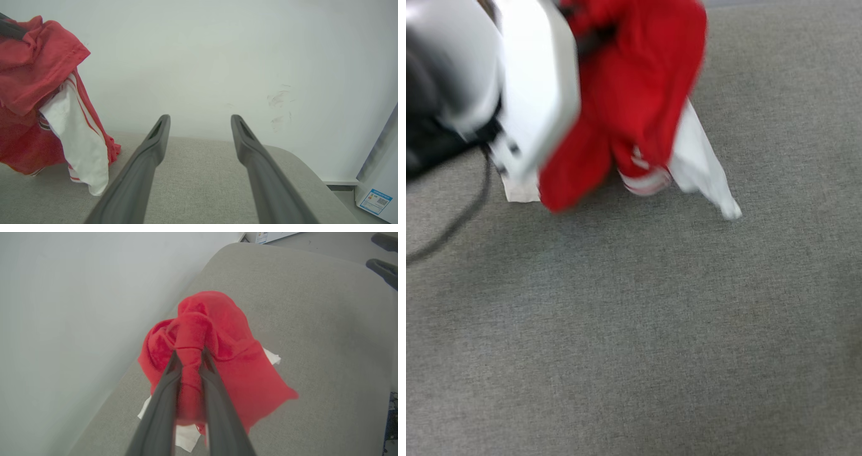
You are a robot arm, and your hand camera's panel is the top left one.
Please tell me the depth of the surface at 31,96 as seen from the camera.
A. 15.8 centimeters
B. 7.9 centimeters
C. 4.0 centimeters

A.

With the garment at 48,105 as zero, what's the depth of the white wall at 218,62?
A. 10.9 centimeters
B. 16.6 centimeters
C. 25.3 centimeters
D. 38.6 centimeters

D.

Estimate the true distance between the white wall at 218,62 and the garment at 48,105.
A. 137.3 centimeters
B. 97.5 centimeters
C. 69.2 centimeters
D. 49.1 centimeters

D.

depth from camera for the surface at 327,212
A. 26.5 centimeters
B. 51.2 centimeters

A.

What's the camera's distance to the surface at 104,122?
A. 32.7 centimeters
B. 62.8 centimeters

B.

Which object, the surface at 210,12 or the surface at 73,154, has more distance to the camera?
A. the surface at 73,154
B. the surface at 210,12

B.

Need depth of the surface at 117,83 from the camera.
A. 119.2 centimeters
B. 57.9 centimeters
C. 245.4 centimeters

B.

The surface at 104,122 to the surface at 210,12, how far?
A. 58.8 centimeters
B. 120.9 centimeters
C. 28.6 centimeters
D. 248.4 centimeters

A.

